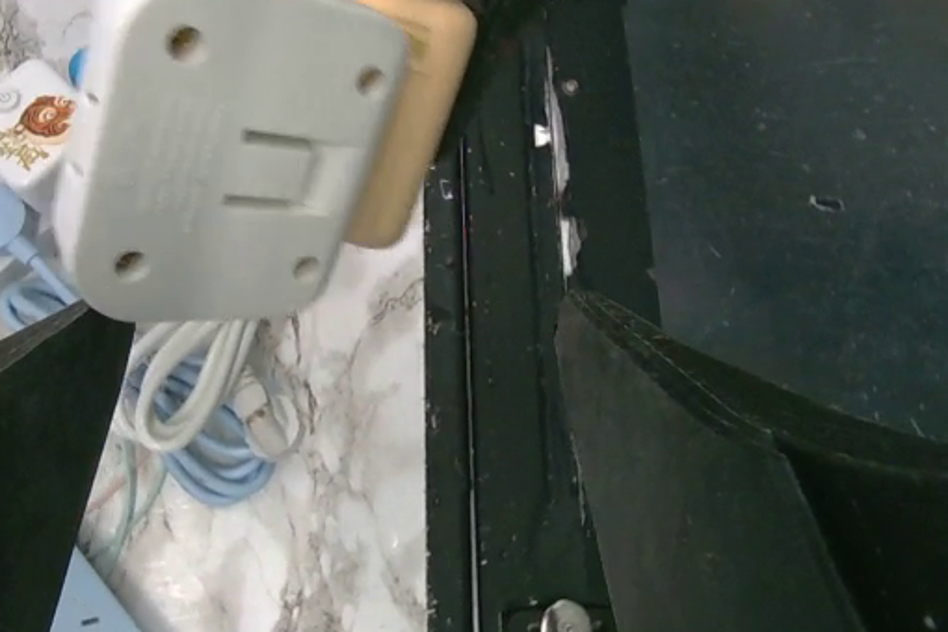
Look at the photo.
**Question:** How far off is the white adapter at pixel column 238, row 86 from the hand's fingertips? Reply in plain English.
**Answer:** The white adapter at pixel column 238, row 86 lies roughly 54 mm from the fingertips.

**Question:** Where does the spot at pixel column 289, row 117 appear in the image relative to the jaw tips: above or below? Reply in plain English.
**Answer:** The spot at pixel column 289, row 117 appears above the jaw tips in the image.

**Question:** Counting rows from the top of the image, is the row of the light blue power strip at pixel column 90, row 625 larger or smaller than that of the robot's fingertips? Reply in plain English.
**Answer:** The row number is larger for the light blue power strip at pixel column 90, row 625.

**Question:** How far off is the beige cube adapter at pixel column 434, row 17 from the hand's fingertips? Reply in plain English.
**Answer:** The beige cube adapter at pixel column 434, row 17 lies roughly 62 mm from the fingertips.

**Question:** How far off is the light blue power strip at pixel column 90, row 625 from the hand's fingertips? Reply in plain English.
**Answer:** The light blue power strip at pixel column 90, row 625 lies roughly 301 mm from the fingertips.

